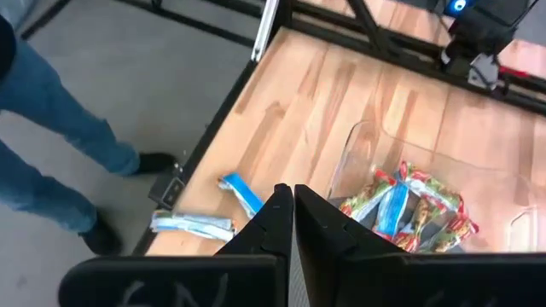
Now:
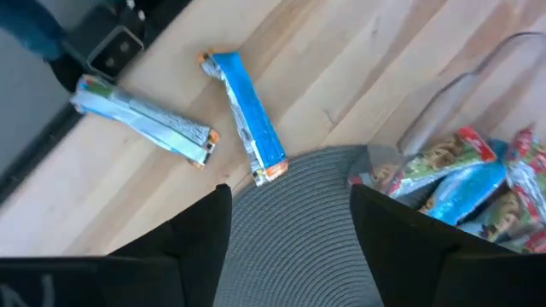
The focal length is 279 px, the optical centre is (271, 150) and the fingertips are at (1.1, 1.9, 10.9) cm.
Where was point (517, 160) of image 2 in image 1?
[405, 178]
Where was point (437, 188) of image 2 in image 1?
[378, 211]
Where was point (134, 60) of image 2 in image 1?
[180, 194]
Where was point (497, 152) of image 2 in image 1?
[397, 178]
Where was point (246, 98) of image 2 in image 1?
[247, 195]
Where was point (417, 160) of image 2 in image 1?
[355, 198]
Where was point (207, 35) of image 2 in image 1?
[216, 168]
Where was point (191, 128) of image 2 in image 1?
[220, 221]
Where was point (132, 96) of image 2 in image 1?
[184, 213]
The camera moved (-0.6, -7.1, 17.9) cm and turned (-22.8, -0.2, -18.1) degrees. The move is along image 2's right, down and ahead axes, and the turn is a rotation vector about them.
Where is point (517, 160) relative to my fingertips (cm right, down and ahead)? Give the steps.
Match in image 1: (405, 178)
Lens distortion: small
Without the rotation = (405, 178) rotated by (22.8, 0.2, 18.1) degrees = (410, 108)
Parallax in x = 410 − 517 = -107 px
Pixels from centre = 410 − 271 = 139 px
Depth = (focal length × move right − pixels from centre × move ahead) / parallax = (279 × (-0.6) − 139 × 17.9) / (-107) = (-167.4 − 2488.1) / (-107) = -2655.5 / (-107) = 24.8 cm
Right of the camera ≈ 22.2 cm
Down from the camera ≈ 0.9 cm
From the fingertips = (right, down, depth) − fingertips = (22.2, 0.9, 24.8) − (1.1, 1.9, 10.9) = (21.1, -1.0, 13.9) cm
Is that point where the fingertips would close? no
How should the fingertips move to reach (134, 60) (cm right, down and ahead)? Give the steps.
Match in image 1: (180, 194)
Lens distortion: small
Without the rotation = (180, 194) rotated by (22.8, 0.2, 18.1) degrees = (186, 51)
Parallax in x = 186 − 134 = 52 px
Pixels from centre = 186 − 271 = -85 px
Depth = (focal length × move right − pixels from centre × move ahead) / parallax = (279 × (-0.6) − (-85) × 17.9) / 52 = (-167.4 − (-1521.5)) / 52 = 1354.1 / 52 = 26.0 cm
Right of the camera = (x − centre x) × depth / focal length = (134 − 271) × 26.0 / 279 = -12.8 cm
Down from the camera = (y − centre y) × depth / focal length = (60 − 150) × 26.0 / 279 = -8.4 cm
From the fingertips = (right, down, depth) − fingertips = (-12.8, -8.4, 26.0) − (1.1, 1.9, 10.9) = (-13.9, -10.3, 15.1) cm
Is that point where the fingertips would close? no
